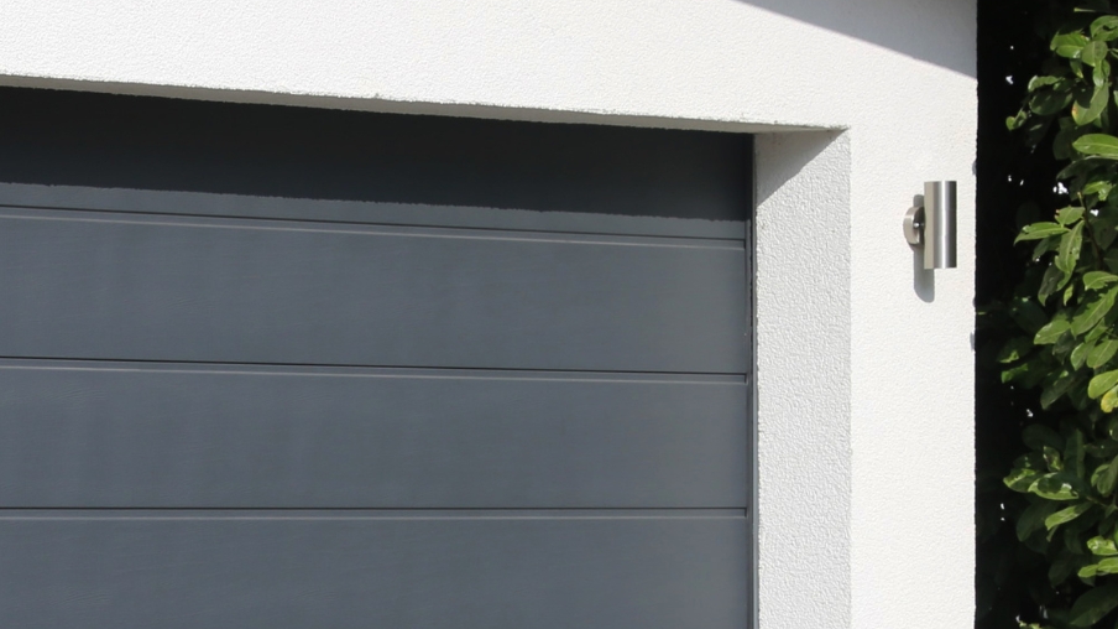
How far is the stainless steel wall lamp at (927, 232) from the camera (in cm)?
1779.7
